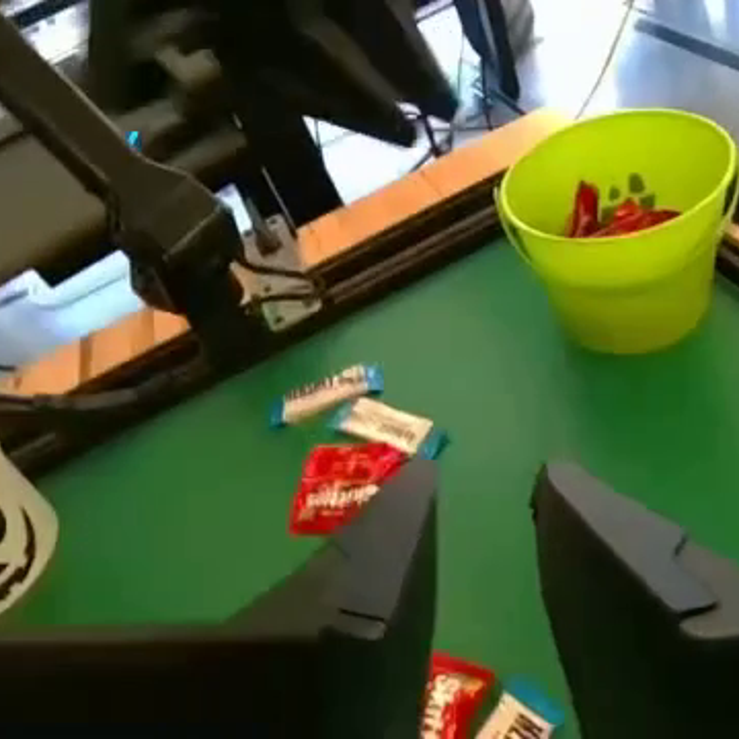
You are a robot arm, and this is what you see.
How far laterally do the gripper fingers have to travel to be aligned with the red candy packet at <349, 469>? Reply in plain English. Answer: Lining my fingers up with the red candy packet at <349, 469> takes a sideways move of 0.067 meters left.
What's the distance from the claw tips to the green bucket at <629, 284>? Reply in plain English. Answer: The green bucket at <629, 284> sits 0.325 meters from the gripper's fingertips.
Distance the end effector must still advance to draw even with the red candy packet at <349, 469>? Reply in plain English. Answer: For the fingertips to be even with the red candy packet at <349, 469>, the arm must advance 0.317 meters.
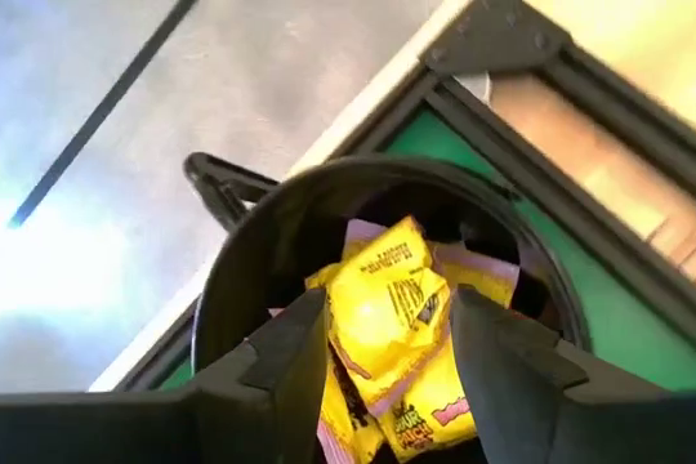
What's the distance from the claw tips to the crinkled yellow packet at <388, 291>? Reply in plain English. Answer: The crinkled yellow packet at <388, 291> sits 0.066 meters from the gripper's fingertips.
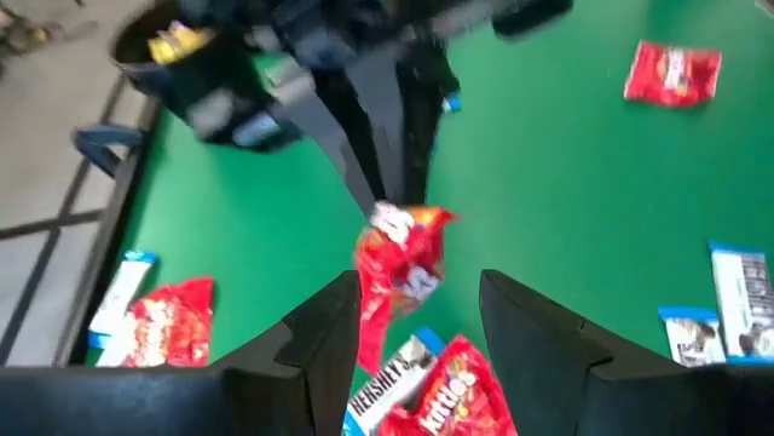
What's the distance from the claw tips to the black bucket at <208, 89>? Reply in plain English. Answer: The black bucket at <208, 89> sits 0.415 meters from the gripper's fingertips.
